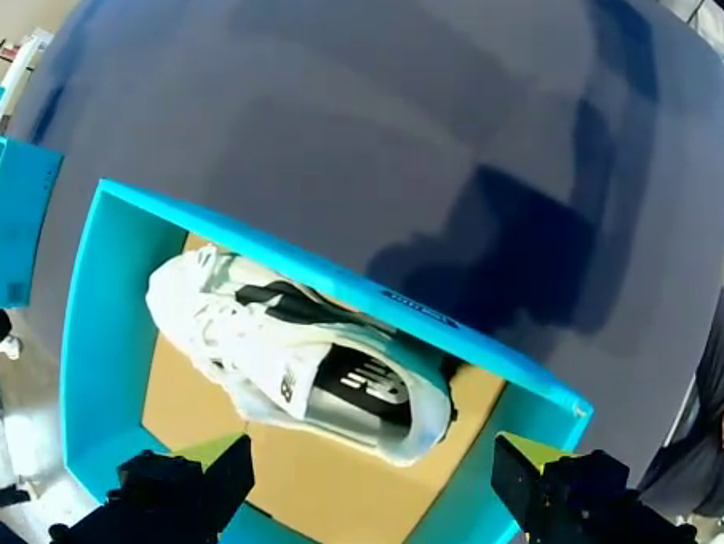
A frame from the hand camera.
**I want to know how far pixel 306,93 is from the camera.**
32.7 centimetres

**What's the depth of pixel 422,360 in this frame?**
23.6 centimetres

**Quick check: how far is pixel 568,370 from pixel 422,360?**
15.6 centimetres

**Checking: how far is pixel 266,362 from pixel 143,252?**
18.3 centimetres

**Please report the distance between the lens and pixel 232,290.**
25.2 centimetres

